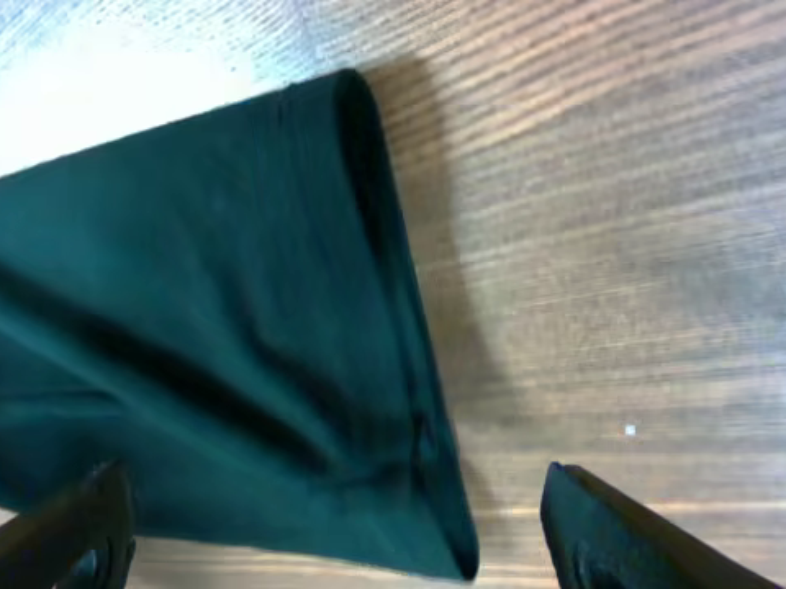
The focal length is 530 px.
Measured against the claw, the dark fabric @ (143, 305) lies left.
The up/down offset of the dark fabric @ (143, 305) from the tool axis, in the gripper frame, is 2.4 centimetres down.
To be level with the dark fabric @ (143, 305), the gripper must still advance 12.4 centimetres.
